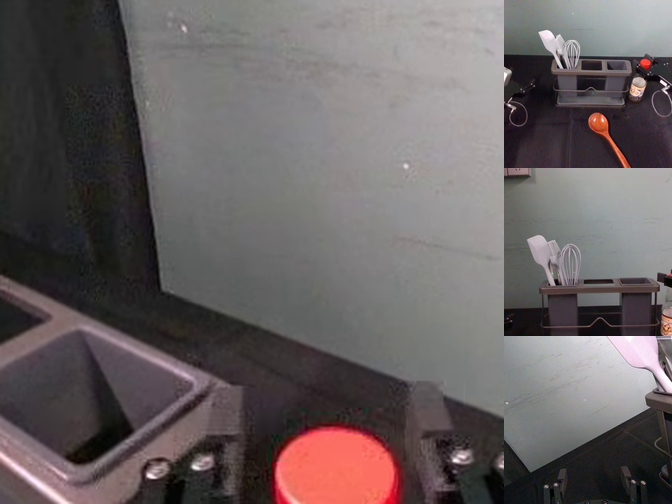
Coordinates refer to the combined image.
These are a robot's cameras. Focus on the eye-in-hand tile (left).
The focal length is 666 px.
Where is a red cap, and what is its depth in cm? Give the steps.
Location: (336, 486)
Edge pixels: (273, 492), (400, 483)
Size in the image = sqrt((400 - 273)^2 + (492 - 483)^2) = 127 px
Physical size: about 3.0 cm
Distance = focal length * physical size / size in the image = 666 * 3.0 / 127 = 15.7 cm
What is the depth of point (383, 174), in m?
0.764
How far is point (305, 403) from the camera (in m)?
0.437
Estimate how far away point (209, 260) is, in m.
0.987
